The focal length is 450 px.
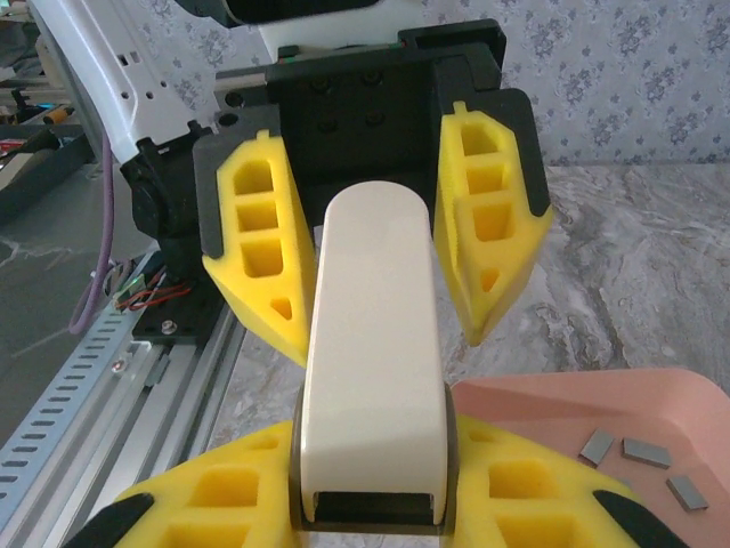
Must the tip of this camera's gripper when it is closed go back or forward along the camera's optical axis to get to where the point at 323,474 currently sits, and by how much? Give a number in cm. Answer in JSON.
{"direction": "back", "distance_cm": 2.7}

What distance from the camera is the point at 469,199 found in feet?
0.393

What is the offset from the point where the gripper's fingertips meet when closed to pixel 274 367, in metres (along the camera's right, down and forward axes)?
(-0.078, 0.042, 0.280)

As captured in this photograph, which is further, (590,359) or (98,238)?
(98,238)

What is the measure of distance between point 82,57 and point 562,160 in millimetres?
646

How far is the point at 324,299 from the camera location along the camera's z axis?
0.079 meters

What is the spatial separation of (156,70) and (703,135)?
0.760 meters

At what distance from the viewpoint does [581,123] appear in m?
0.675

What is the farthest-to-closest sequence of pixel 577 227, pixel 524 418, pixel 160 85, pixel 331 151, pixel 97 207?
pixel 97 207, pixel 577 227, pixel 160 85, pixel 524 418, pixel 331 151

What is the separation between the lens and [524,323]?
40.1 centimetres

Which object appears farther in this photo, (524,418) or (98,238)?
(98,238)

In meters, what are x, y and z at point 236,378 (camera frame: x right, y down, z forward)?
(-0.107, 0.085, 0.365)

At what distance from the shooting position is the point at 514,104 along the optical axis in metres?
0.127

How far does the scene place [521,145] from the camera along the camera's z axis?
0.123 meters

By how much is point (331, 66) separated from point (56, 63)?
57.0cm

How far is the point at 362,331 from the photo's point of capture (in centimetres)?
7.5

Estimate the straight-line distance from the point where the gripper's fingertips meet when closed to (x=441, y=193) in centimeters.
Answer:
7.2

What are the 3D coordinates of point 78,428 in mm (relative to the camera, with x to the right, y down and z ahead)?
(-219, 117, 334)

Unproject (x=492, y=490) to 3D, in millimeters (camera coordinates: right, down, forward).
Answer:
(18, 31, 63)

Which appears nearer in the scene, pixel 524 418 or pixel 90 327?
pixel 524 418

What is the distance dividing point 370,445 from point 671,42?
76.0 centimetres

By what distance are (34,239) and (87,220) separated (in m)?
0.062

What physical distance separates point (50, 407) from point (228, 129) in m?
0.339

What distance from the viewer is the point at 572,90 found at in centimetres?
64.5

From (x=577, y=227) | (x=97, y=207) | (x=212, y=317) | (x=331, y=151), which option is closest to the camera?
(x=331, y=151)

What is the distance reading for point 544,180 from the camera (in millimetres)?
121

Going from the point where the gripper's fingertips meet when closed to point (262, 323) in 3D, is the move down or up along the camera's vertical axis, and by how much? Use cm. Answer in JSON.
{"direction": "up", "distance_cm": 2.3}
